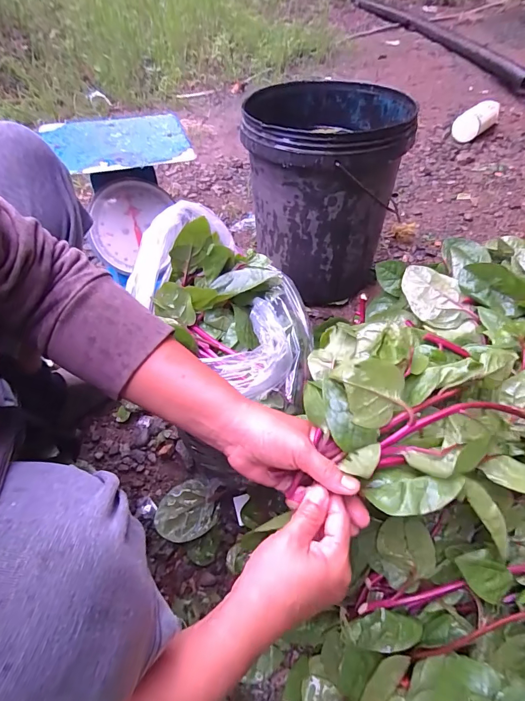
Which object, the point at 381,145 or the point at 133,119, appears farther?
the point at 133,119

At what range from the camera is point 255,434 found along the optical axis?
1.053ft

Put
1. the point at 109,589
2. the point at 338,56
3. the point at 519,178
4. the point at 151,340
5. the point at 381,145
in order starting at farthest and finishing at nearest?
the point at 338,56
the point at 519,178
the point at 381,145
the point at 151,340
the point at 109,589

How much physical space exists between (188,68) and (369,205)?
6.223 feet

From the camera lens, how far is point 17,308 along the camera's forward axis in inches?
12.14

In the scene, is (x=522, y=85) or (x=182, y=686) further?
(x=522, y=85)

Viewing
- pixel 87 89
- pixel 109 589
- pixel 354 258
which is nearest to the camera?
pixel 109 589

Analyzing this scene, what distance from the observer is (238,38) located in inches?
90.74

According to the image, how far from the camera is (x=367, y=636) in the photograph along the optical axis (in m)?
0.376

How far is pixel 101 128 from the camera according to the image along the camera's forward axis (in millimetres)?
853

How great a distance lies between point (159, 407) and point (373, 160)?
51.8 cm

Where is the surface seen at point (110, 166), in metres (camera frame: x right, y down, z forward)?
(-0.298, -0.361, 0.738)

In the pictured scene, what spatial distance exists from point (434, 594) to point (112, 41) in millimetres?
2711

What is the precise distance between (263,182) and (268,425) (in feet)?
1.729

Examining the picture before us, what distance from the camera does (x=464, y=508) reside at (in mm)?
409

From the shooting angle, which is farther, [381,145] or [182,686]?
[381,145]

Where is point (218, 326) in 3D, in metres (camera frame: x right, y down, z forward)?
(-0.063, -0.035, 0.538)

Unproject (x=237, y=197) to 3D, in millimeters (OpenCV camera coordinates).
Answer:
(-78, -474, 1169)

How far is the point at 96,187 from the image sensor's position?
0.847 m

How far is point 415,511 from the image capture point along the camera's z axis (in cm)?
28.1

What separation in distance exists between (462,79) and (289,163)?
66.53 inches

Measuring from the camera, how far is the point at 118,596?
198 millimetres

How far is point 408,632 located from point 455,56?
2370 mm
